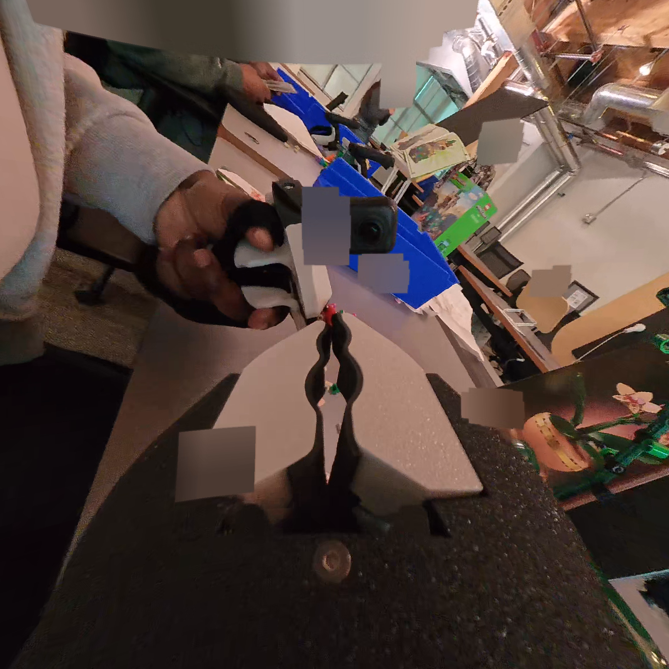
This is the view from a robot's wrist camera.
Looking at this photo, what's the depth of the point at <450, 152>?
It's about 104.4 cm away.

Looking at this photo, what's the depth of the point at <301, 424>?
Close to 7.7 cm.

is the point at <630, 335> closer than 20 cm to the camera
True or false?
False.

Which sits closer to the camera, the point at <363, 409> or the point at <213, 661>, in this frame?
That's the point at <213, 661>.

